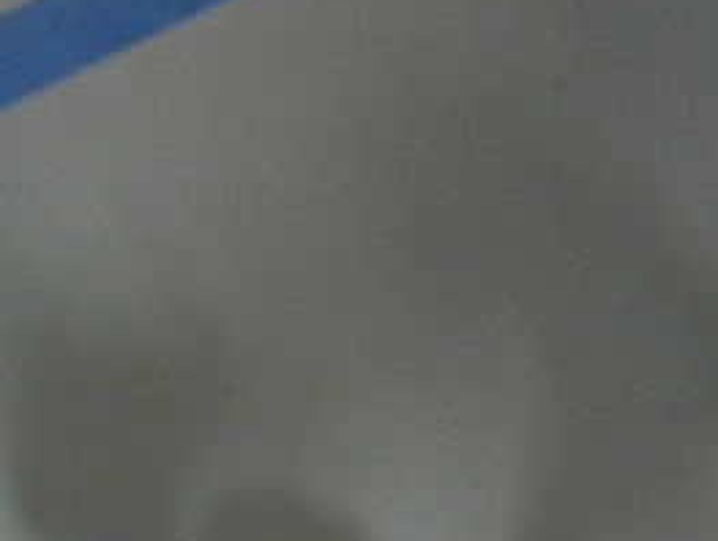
<question>Need depth of the surface at (711, 493) from the camera.</question>
<answer>I'd estimate 6.6 inches.</answer>
<question>What's the camera's distance to the surface at (230, 408)?</question>
<answer>6.2 inches.</answer>
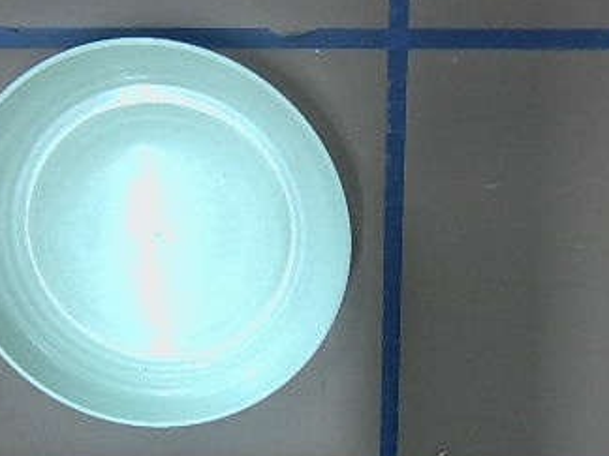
<question>Need depth of the surface at (324, 38) from the camera.</question>
<answer>I'd estimate 17.4 inches.</answer>
<question>What's the camera's distance to the surface at (55, 211)?</question>
<answer>18.1 inches.</answer>
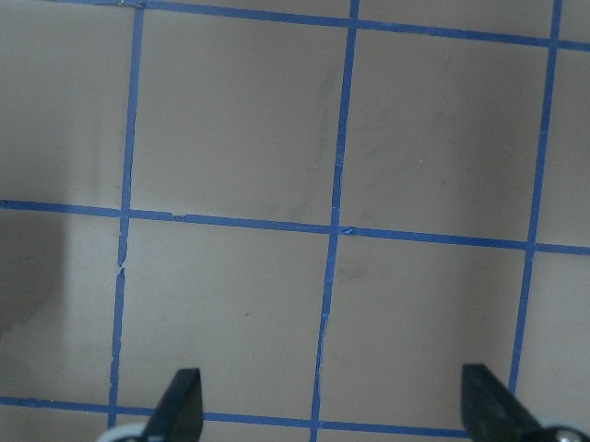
<question>Need depth of the surface at (165, 181) from the camera.</question>
<answer>I'd estimate 19.5 inches.</answer>
<question>What's the camera's distance to the surface at (539, 342)?</question>
<answer>20.5 inches.</answer>
